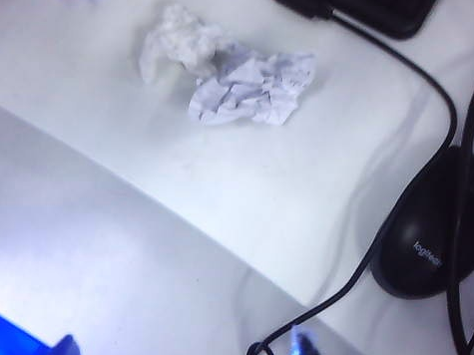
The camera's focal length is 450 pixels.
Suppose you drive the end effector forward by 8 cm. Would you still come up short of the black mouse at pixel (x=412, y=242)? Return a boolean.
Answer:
True
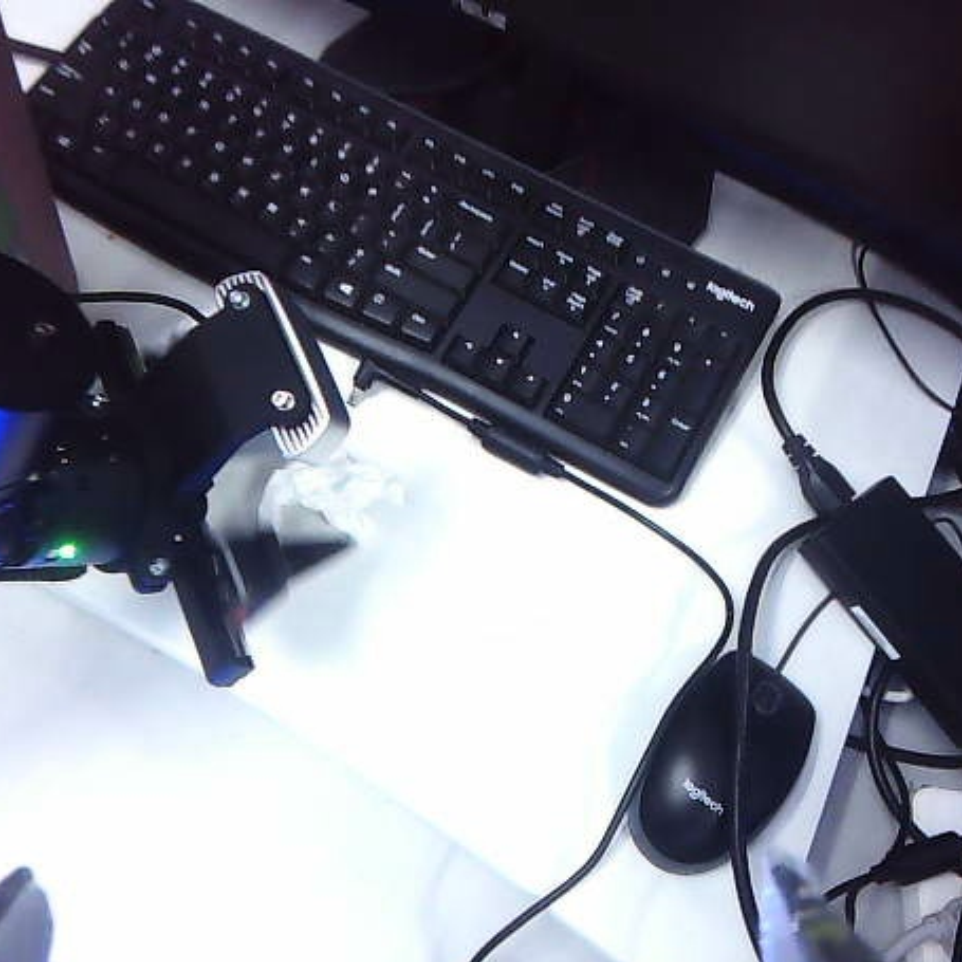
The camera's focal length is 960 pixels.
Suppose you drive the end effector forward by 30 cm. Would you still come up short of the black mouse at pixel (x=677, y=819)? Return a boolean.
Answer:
False
